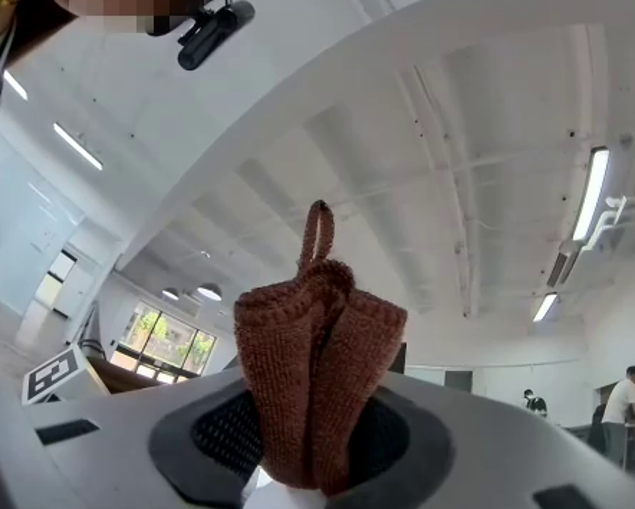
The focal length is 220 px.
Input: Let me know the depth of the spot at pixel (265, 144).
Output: Approx. 1.16 meters
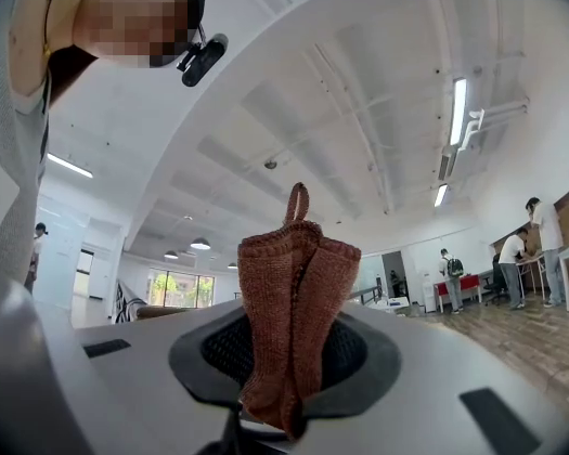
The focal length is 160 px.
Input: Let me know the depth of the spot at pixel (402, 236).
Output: Approx. 5.06 meters
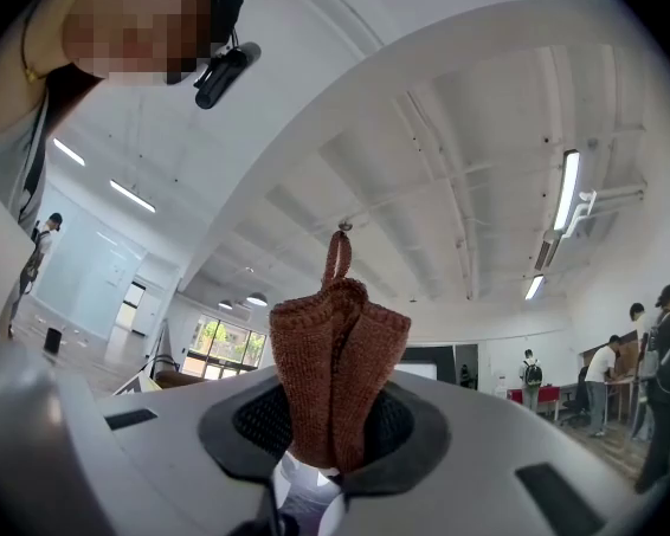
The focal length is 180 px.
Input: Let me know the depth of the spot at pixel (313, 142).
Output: Approx. 0.92 meters
